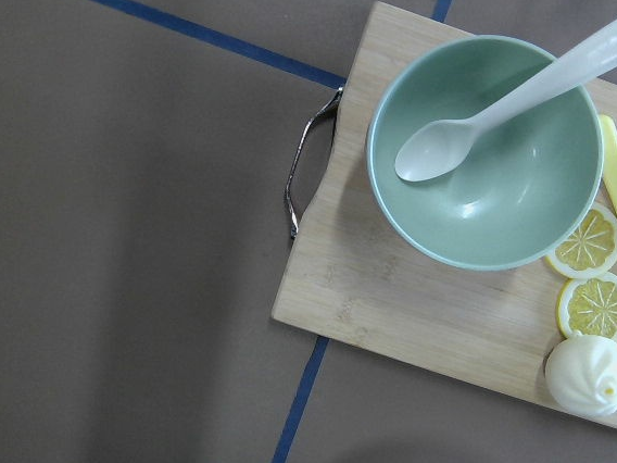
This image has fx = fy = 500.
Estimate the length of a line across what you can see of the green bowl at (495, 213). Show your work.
Real span ~ 13.5 cm
Edge pixels: (404, 70), (565, 237)
Apparent span = sqrt((565 - 404)**2 + (237 - 70)**2) = 232 px
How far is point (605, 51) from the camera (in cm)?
27.2
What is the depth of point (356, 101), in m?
0.356
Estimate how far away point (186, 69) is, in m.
0.362
